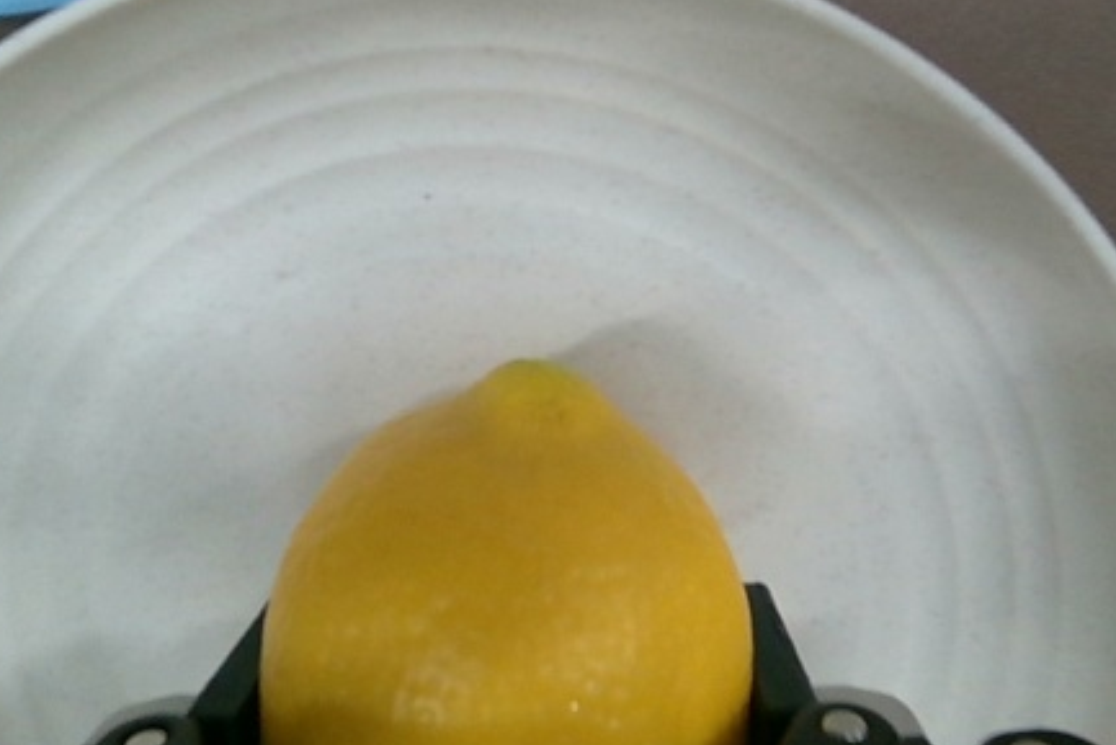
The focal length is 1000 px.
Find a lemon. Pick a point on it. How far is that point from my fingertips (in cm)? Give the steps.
Where the fingertips would meet: at (520, 625), depth ~ 16.4 cm
Lemon: at (509, 656), depth ~ 10.7 cm
Forward = object depth - fingertip depth = 10.7 - 16.4 = -5.7 cm
Right of the fingertips ~ 0.2 cm
Down from the fingertips ~ -1.7 cm
Distance = sqrt(forward**2 + right**2 + down**2) = sqrt((-5.7)**2 + 0.2**2 + (-1.7)**2) = 6.0 cm
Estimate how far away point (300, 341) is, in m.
0.16
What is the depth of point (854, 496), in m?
0.16
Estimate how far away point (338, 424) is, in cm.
16.1
